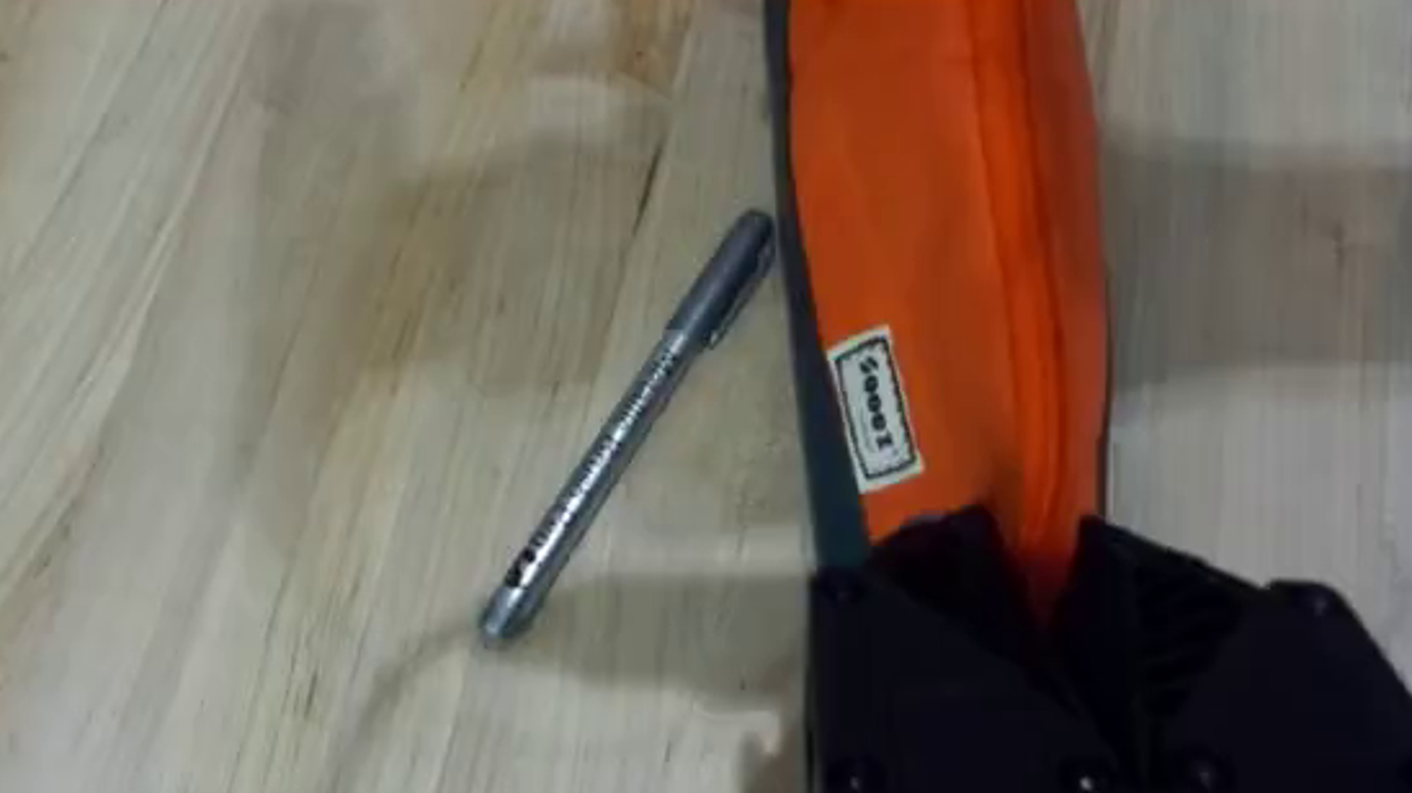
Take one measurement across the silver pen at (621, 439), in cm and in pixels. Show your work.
Real size ≈ 14.6 cm
Endpoints: (485, 643), (770, 217)
Apparent size = √((770 − 485)² + (643 − 217)²) = 513 px
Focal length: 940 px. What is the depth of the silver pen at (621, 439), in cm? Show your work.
Distance from the camera = focal length × real size / apparent size = 940 × 14.6 / 513 = 26.8 cm
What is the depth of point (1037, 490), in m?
0.18
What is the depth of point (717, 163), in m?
0.29
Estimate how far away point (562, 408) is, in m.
0.27
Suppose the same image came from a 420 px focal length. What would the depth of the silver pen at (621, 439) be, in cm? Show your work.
Distance from the camera = focal length × real size / apparent size = 420 × 14.6 / 513 = 12.0 cm
